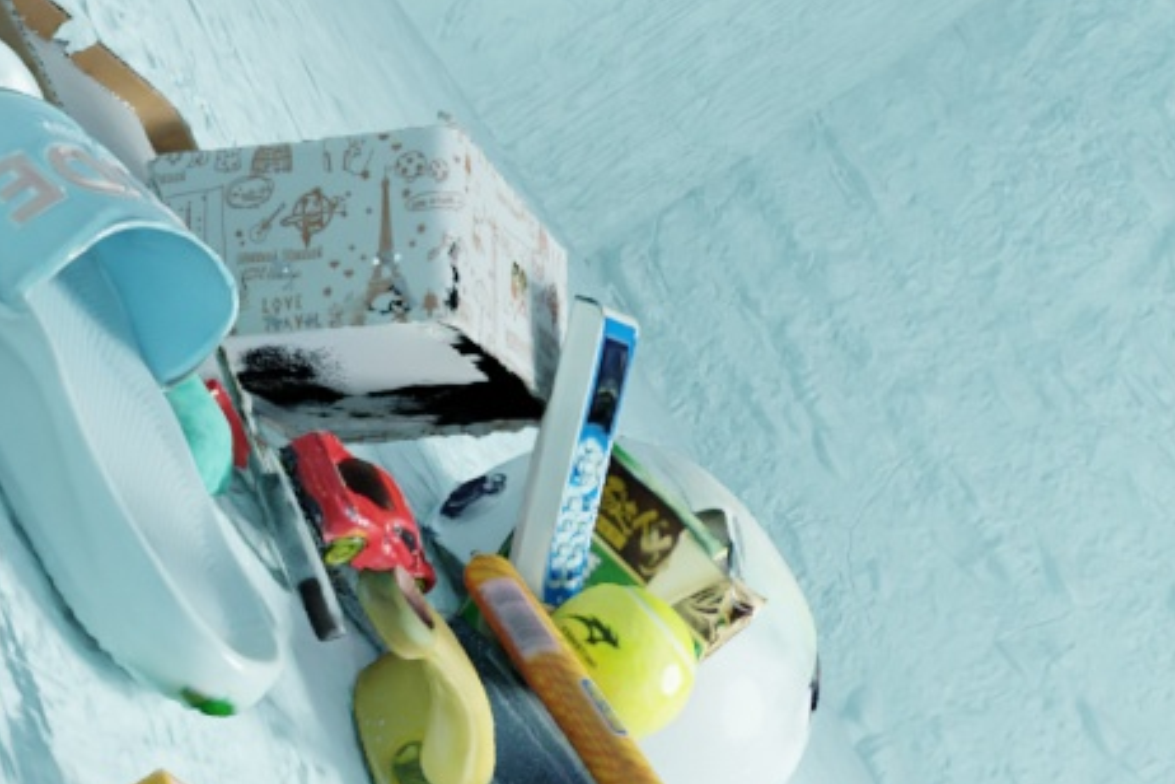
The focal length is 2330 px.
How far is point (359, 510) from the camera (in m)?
0.893
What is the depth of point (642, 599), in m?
0.980
